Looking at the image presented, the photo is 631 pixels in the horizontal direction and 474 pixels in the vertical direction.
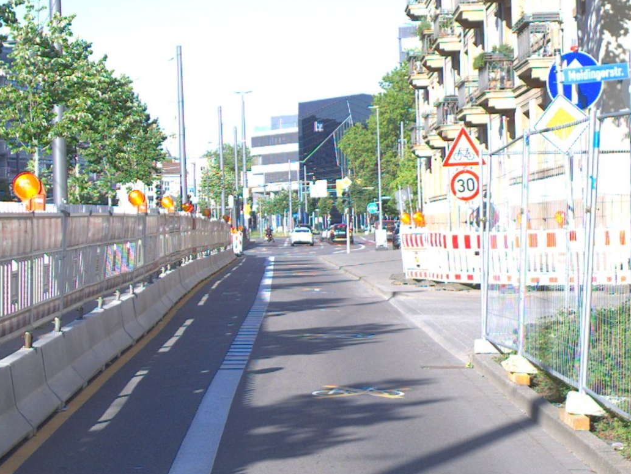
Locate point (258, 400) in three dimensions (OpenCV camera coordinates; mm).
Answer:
(-471, 1360, 17493)

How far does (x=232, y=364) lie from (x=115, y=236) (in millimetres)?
1848

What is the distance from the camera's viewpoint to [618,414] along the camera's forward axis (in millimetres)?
13941

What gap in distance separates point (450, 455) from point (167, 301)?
16.2m

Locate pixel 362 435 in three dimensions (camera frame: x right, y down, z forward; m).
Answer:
(0.33, 1.39, 14.86)

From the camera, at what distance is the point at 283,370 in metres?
20.7

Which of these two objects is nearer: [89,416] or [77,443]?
[77,443]

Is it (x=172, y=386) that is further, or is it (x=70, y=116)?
(x=70, y=116)

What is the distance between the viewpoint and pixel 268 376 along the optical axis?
19805 millimetres

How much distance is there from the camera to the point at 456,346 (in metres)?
24.3

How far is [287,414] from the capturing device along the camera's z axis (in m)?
16.4

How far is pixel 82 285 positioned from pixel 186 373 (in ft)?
6.29

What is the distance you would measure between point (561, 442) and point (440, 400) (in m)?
3.19

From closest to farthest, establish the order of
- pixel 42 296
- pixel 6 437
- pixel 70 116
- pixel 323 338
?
pixel 6 437, pixel 42 296, pixel 323 338, pixel 70 116

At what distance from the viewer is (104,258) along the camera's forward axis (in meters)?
20.6

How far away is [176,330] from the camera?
27.8m

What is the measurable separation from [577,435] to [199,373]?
654 centimetres

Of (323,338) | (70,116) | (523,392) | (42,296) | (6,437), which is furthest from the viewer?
(70,116)

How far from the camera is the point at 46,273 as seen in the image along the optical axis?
52.4ft

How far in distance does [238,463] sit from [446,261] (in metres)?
27.2

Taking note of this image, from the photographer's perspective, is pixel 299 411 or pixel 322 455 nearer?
pixel 322 455

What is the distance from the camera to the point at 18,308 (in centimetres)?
1451

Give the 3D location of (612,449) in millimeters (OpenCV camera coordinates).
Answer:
(1832, 1302, 12941)
